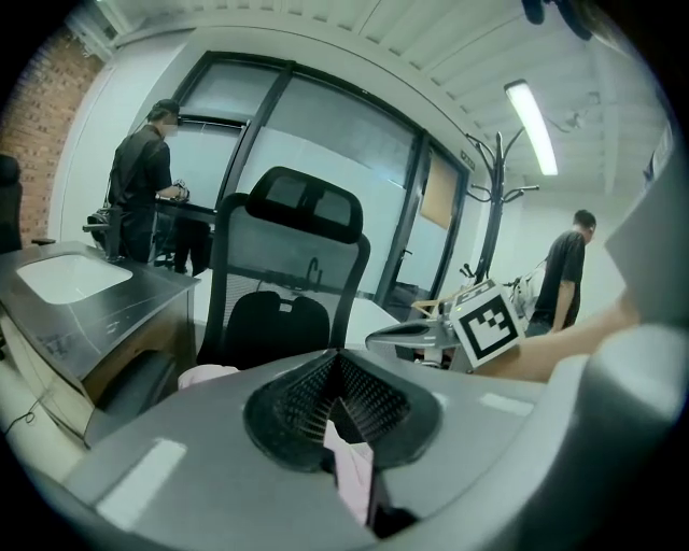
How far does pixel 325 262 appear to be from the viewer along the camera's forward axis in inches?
20.95

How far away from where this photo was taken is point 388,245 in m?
1.669

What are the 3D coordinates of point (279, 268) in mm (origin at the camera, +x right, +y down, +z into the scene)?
(-184, -19, 466)

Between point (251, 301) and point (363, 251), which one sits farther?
point (363, 251)

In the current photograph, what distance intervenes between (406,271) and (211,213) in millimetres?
1955

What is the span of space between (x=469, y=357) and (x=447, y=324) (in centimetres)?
5.1

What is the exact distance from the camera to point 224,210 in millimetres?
386

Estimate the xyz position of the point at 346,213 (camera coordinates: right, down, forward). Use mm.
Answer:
(16, -196, 500)

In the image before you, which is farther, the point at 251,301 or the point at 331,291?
the point at 331,291

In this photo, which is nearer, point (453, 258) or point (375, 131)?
point (375, 131)

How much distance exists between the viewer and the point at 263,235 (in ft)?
1.444

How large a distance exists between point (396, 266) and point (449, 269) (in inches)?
34.84

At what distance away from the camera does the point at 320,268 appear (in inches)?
20.67

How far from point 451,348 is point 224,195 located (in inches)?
58.39

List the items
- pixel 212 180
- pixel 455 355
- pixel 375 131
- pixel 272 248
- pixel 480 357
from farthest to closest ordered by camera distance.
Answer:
pixel 375 131 > pixel 212 180 > pixel 272 248 > pixel 455 355 > pixel 480 357

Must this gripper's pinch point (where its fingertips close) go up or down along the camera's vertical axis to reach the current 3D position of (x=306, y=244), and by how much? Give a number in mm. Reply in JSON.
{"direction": "up", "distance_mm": 148}

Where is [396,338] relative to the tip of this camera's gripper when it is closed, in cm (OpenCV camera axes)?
(6.6, 3.2, 9.2)

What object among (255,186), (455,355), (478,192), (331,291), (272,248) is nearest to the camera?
(455,355)

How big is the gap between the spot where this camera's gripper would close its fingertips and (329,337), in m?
0.449

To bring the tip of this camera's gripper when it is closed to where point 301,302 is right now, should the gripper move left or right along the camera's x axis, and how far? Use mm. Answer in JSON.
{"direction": "left", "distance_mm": 130}

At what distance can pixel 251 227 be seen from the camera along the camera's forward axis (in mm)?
421

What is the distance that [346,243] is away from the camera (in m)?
0.545

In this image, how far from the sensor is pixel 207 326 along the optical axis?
35.7 cm

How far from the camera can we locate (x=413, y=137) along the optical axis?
1458mm

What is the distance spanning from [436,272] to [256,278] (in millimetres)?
2159

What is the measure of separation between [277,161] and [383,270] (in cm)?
145.4

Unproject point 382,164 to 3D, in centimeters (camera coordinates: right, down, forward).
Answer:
(41.8, -111.7, 142.6)
